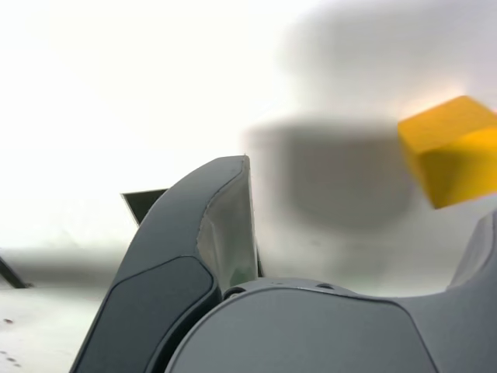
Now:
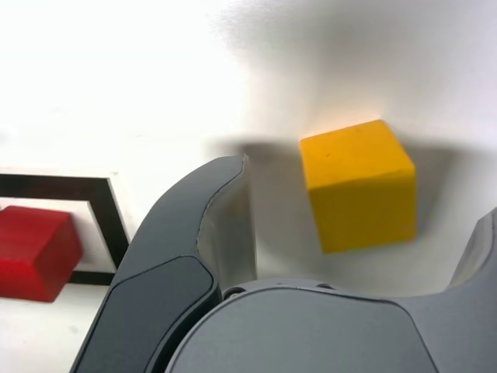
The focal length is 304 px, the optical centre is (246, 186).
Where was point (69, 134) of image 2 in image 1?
[213, 149]
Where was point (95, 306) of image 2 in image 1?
hidden
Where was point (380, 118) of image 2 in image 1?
[464, 94]
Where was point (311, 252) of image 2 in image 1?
[412, 224]
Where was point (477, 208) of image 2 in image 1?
out of view
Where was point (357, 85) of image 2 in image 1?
[441, 71]
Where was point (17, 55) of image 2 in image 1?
[182, 98]
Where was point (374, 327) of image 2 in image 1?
on the gripper
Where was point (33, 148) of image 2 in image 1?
[185, 165]
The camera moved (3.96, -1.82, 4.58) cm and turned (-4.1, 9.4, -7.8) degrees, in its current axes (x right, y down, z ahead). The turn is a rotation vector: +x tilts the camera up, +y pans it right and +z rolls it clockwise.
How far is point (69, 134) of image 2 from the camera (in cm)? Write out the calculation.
In image 1: (213, 149)
Lens distortion: small
With the camera's turn undone = (213, 149) rotated by (4.1, -9.4, 7.8) degrees = (168, 117)
Shift in x = 168 − 69 = 99 px
Pixels from centre = 168 − 246 = -78 px
Depth = (focal length × move right − pixels from centre × move ahead) / shift = (304 × 3.96 − (-78) × 4.58) / 99 = (1203.84 − (-357.24)) / 99 = 1561.08 / 99 = 15.8 cm
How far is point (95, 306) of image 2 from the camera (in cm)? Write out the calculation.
In image 1: hidden, so can't triangulate
Estimated depth ≈ 25.8 cm
